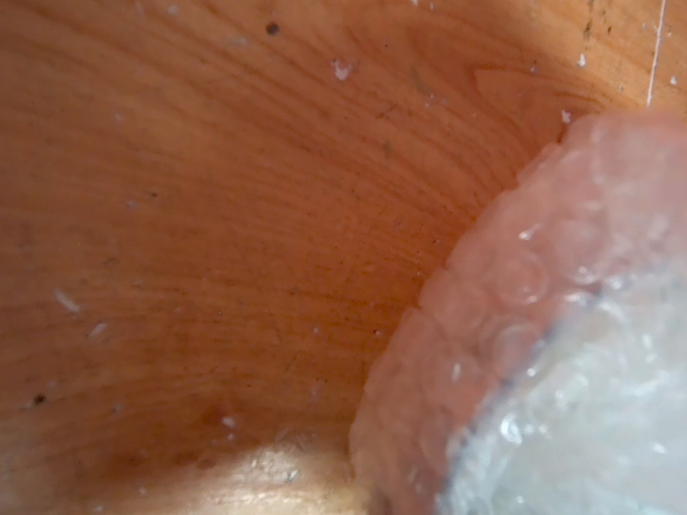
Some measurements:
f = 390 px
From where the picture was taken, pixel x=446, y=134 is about 0.11m away.
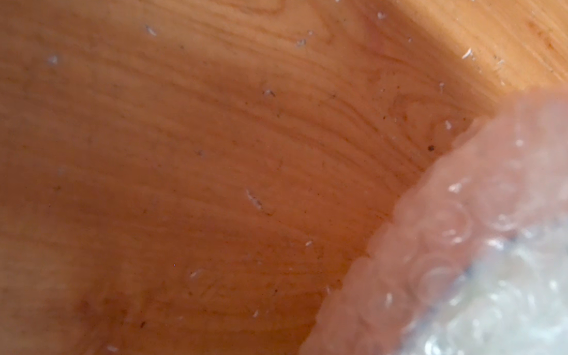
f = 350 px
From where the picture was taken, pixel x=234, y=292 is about 0.10m away.
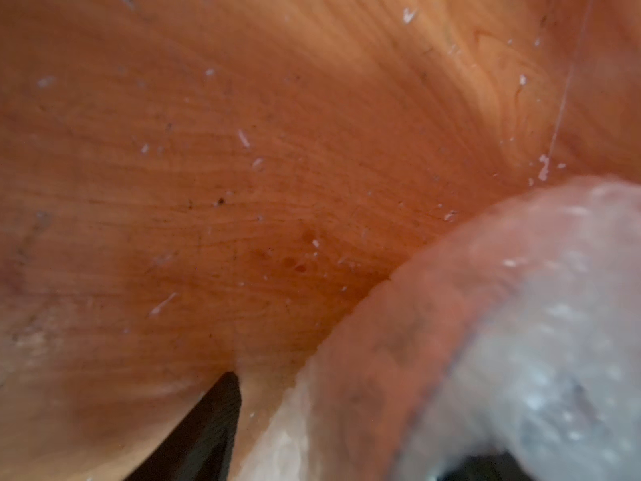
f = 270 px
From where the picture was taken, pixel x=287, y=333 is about 0.11m away.
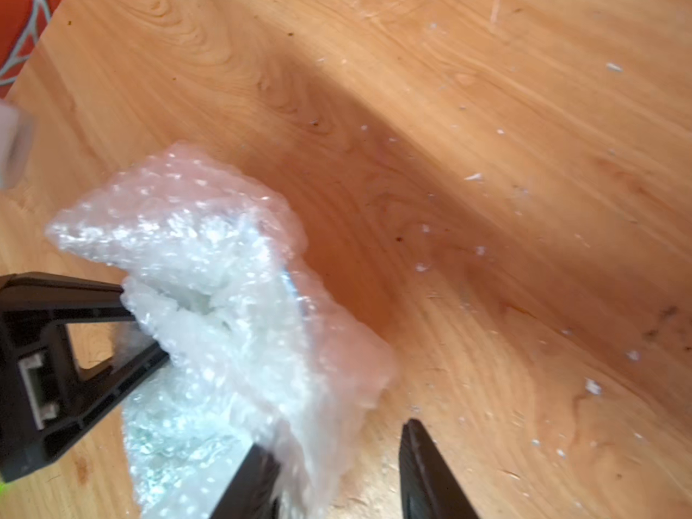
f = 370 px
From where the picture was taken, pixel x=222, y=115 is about 0.24m away.
